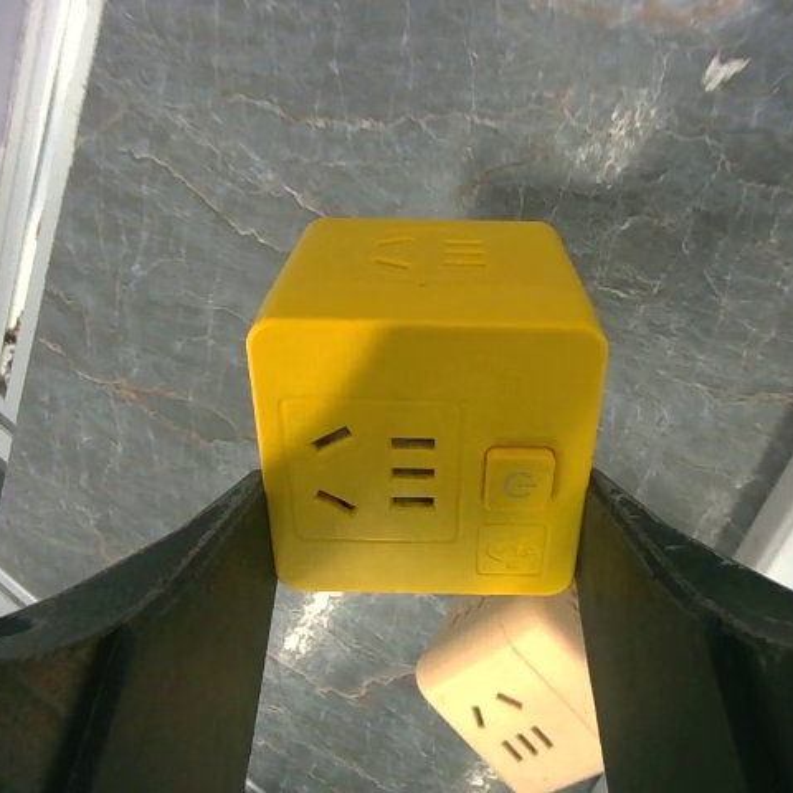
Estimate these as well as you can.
Q1. Which one is closer up, the yellow cube plug located at (427, 342) or the beige cube adapter located at (504, 673)?
A1. yellow cube plug

Q2. Could you tell me the width of the yellow cube plug located at (427, 342)? Give it in centimeters.
A2. 5.8

Q3. I'm wondering how far the beige cube adapter located at (504, 673) is from the yellow cube plug located at (427, 342). Give it in centimeters.
A3. 12.3

